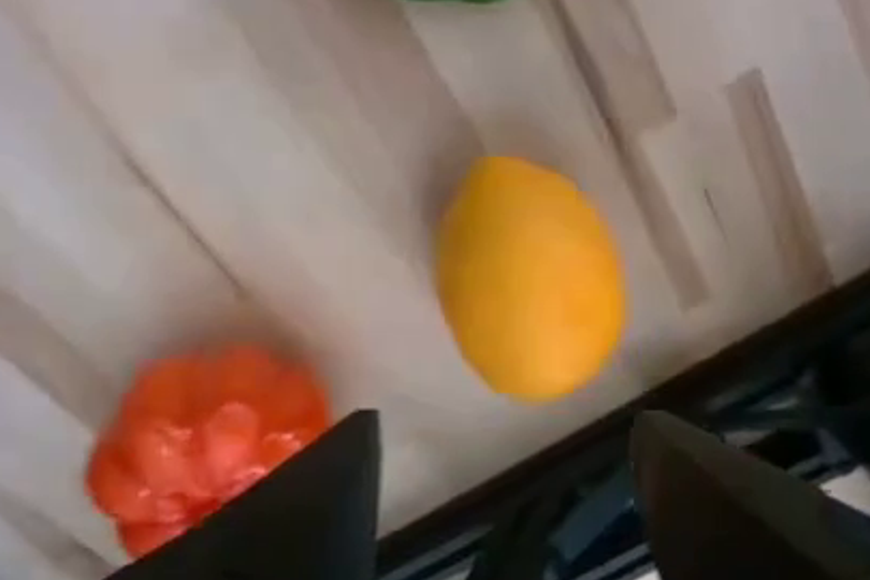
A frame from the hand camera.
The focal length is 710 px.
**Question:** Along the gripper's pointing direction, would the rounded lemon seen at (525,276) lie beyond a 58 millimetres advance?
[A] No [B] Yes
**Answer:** B

